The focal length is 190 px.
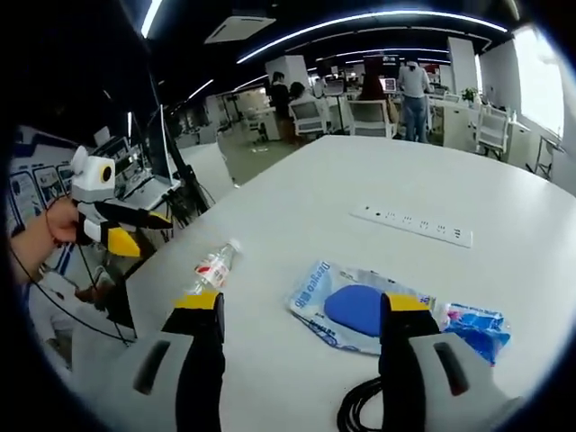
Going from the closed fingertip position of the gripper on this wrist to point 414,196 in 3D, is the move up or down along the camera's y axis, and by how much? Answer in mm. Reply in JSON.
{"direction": "up", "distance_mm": 90}

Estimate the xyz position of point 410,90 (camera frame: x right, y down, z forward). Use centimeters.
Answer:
(146.6, -155.6, 179.6)

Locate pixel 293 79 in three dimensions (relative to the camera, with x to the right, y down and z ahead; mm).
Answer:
(-129, -3664, 4460)

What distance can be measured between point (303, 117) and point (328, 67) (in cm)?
125.8

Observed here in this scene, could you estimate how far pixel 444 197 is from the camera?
1.313ft

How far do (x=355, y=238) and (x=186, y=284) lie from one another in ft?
1.27

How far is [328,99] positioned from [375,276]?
12.476ft

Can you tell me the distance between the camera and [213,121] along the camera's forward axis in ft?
15.21

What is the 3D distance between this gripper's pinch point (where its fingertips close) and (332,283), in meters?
0.18

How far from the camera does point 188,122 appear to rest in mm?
4240

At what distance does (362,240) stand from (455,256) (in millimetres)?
202

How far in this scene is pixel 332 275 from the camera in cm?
30.0

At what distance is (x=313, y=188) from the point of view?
1.891 ft

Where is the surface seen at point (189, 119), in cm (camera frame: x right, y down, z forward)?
(-302.6, -251.2, 421.8)

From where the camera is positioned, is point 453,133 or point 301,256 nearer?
point 301,256

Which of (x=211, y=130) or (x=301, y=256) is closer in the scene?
(x=301, y=256)

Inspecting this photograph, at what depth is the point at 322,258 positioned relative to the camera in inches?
13.87

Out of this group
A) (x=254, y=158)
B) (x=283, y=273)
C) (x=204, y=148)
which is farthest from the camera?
(x=254, y=158)

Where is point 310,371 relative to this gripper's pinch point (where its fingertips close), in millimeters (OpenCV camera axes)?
(6, 164, 60)

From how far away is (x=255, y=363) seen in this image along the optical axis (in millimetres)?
207

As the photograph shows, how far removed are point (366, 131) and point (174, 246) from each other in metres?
2.16

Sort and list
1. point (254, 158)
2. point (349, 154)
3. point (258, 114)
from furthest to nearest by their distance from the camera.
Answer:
point (258, 114) > point (254, 158) > point (349, 154)

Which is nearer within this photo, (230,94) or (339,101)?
(339,101)

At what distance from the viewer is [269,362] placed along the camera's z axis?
0.21m

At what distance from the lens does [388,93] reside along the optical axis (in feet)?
7.74

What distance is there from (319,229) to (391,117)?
1.97m

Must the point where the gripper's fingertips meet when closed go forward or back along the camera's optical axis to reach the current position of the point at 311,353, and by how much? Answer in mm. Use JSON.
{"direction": "forward", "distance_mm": 84}
